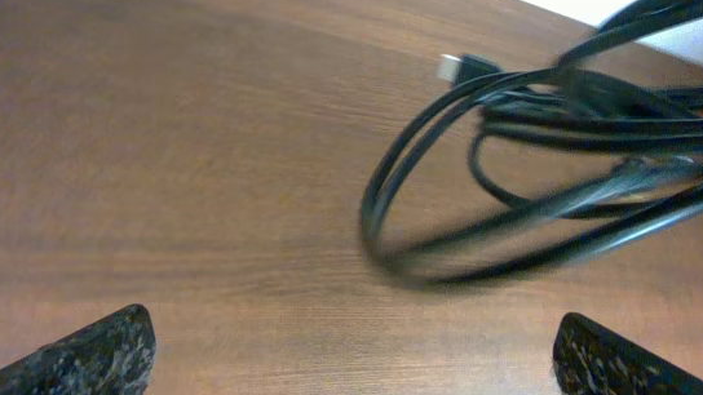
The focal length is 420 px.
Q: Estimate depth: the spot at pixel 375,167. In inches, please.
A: 16.9 inches
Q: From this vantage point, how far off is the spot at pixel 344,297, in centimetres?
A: 38.0 centimetres
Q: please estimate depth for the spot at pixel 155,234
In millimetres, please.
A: 337 millimetres
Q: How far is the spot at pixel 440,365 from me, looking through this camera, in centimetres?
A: 39.7 centimetres
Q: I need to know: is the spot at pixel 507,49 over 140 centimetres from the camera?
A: nope
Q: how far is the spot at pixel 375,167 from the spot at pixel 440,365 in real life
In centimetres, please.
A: 20.1 centimetres
